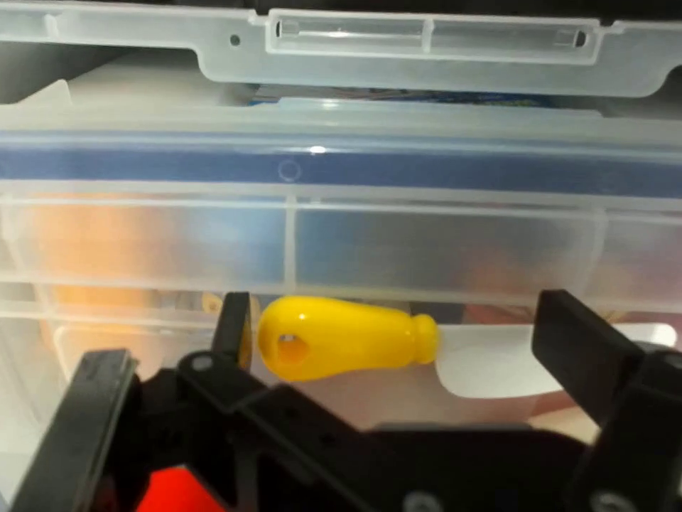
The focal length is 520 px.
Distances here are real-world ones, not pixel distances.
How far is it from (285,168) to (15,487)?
0.665 feet

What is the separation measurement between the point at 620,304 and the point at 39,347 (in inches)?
7.69

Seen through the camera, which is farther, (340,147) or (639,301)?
(639,301)

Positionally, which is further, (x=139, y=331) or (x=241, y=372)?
(x=139, y=331)

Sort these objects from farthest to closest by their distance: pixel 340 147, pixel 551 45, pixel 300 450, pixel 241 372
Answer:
pixel 551 45 → pixel 340 147 → pixel 241 372 → pixel 300 450

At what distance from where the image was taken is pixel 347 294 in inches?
6.49

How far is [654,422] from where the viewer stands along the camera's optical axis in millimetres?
89

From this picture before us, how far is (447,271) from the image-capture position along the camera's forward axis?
160 millimetres

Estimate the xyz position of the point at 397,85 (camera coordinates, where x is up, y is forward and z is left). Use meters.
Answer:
(0.062, 0.192, -0.020)

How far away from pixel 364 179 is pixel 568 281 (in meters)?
0.070

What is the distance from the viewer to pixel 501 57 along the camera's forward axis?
0.187 m

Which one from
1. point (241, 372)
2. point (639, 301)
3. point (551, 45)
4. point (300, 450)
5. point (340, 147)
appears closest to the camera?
point (300, 450)

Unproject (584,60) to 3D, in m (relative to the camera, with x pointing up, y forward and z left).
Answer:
(0.068, 0.188, -0.084)

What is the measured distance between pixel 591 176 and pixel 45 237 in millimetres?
158

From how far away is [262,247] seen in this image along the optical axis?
0.507 ft

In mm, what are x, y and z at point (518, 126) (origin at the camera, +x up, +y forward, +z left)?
(36, 148, -49)

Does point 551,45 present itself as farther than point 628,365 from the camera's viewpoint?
Yes

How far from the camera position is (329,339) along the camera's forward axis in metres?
0.157

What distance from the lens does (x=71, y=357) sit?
0.183 m

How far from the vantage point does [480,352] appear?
0.176 meters

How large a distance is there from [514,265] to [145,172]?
0.363 feet

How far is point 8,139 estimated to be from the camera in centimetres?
14.0
